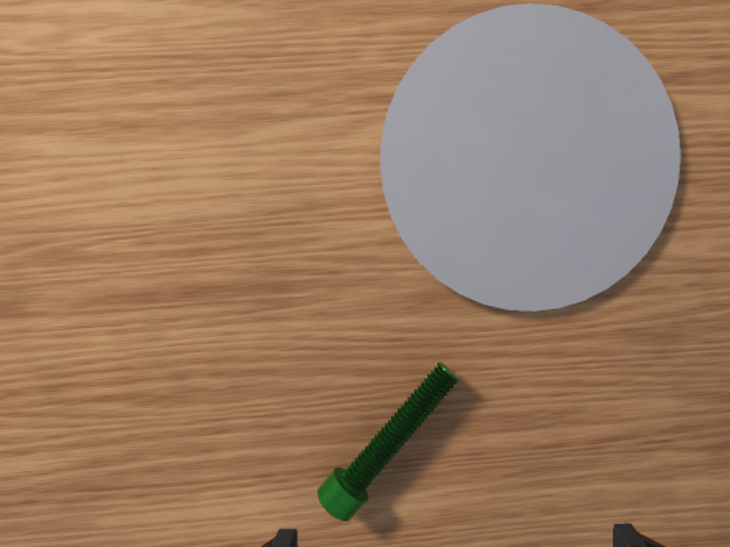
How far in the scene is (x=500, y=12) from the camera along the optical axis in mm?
174

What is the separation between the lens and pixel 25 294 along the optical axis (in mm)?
192

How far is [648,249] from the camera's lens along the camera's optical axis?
17.6cm

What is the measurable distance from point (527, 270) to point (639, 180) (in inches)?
1.94

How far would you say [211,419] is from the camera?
0.628 feet

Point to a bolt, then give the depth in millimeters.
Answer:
(369, 463), 177 millimeters

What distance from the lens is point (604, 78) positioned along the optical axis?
6.83 inches

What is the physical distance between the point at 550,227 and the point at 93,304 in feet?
0.525

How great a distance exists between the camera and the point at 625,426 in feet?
0.602

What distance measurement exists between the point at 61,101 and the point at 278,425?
0.132 metres

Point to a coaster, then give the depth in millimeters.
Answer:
[530, 157], 176 millimeters

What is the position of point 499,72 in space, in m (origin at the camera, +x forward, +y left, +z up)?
(0.175, -0.046, 0.067)

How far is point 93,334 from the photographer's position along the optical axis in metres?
0.192

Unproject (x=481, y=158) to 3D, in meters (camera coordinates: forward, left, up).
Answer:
(0.177, -0.040, 0.039)

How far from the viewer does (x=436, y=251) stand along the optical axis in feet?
0.590
